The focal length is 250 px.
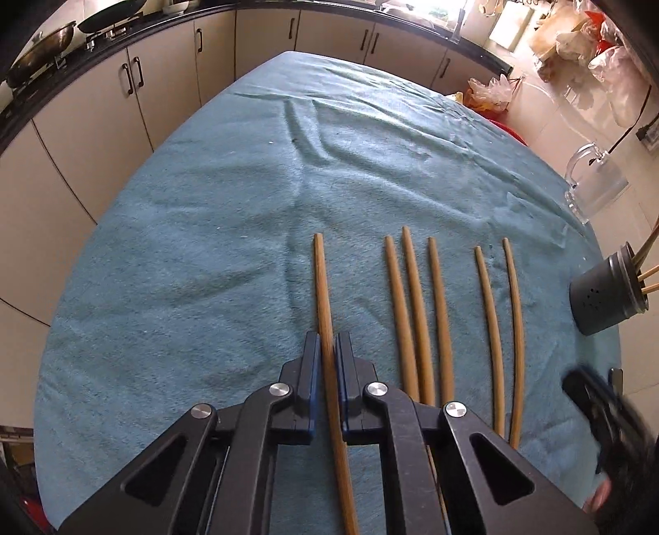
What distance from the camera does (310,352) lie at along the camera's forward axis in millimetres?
102

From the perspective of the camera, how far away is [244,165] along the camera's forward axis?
0.171 metres

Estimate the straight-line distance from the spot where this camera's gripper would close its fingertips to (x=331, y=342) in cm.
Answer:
0.4

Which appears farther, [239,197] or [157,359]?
[239,197]

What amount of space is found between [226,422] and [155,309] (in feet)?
0.285

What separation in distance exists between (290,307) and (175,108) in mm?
1169

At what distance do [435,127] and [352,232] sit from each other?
225 millimetres

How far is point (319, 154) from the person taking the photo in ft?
0.625

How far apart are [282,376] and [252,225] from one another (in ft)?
0.320

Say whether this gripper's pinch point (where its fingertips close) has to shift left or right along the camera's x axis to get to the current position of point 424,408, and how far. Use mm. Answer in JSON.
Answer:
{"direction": "right", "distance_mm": 32}

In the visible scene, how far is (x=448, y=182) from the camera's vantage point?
212 millimetres

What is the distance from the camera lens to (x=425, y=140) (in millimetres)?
237

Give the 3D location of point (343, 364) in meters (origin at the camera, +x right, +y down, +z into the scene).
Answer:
(0.006, 0.034, 0.092)

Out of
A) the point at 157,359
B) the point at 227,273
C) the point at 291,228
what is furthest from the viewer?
the point at 291,228

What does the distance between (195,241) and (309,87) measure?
0.799ft

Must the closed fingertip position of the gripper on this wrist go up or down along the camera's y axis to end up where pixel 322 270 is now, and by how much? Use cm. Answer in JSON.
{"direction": "up", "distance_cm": 3.7}

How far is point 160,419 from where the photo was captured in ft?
0.303

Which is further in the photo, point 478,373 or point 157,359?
point 478,373

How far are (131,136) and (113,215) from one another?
857mm

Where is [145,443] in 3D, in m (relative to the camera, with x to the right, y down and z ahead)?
(-0.094, 0.088, 0.083)

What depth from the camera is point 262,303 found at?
0.132m

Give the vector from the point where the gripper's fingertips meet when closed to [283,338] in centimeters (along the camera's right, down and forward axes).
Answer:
(-2.2, -0.2, -0.4)

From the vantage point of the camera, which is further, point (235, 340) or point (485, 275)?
point (485, 275)

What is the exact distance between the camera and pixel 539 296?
7.05 inches

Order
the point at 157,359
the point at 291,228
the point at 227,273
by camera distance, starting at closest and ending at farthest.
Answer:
the point at 157,359 → the point at 227,273 → the point at 291,228

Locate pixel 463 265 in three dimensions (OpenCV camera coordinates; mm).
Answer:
(103, -6, 171)

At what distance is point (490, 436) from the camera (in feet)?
0.159
